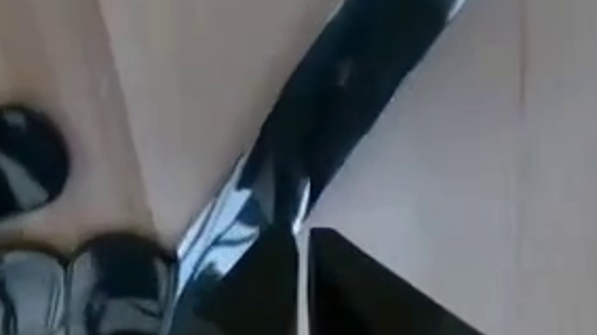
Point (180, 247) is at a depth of 117 millimeters.
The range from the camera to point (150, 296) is 119 millimeters.
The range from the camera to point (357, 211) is 116 millimeters.
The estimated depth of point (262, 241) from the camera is 97 millimeters.
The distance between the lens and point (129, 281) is 118 millimeters.
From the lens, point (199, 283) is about 118 millimeters away.
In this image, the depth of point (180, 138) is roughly 110 millimeters.
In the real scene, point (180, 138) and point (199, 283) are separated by 26 millimeters, point to point.
